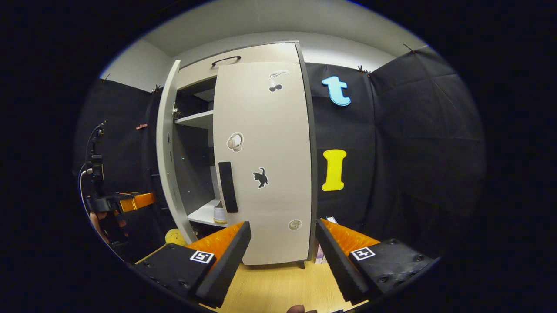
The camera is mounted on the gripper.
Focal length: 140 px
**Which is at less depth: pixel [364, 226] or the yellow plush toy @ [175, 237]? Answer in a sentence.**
Between the yellow plush toy @ [175, 237] and pixel [364, 226], the nearer to the camera turns out to be the yellow plush toy @ [175, 237].

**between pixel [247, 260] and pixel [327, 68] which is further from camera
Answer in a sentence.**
From the camera's viewpoint, the farther of pixel [247, 260] and pixel [327, 68] is pixel [327, 68].

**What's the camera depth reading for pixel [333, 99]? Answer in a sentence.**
Seen from the camera, pixel [333, 99] lies at a depth of 815 millimetres.

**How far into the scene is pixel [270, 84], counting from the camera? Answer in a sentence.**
From where the picture was taken, pixel [270, 84] is about 346 millimetres away.

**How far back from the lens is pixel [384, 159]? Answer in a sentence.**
Pixel [384, 159] sits 765 millimetres from the camera.

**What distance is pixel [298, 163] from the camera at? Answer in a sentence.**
Pixel [298, 163] appears at a camera distance of 366 millimetres.

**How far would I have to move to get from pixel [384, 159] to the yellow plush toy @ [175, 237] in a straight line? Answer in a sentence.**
The real-world distance between pixel [384, 159] and the yellow plush toy @ [175, 237] is approximately 1446 millimetres.

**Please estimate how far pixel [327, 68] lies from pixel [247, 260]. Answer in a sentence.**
Measured point to point, pixel [327, 68] and pixel [247, 260] are 1392 millimetres apart.

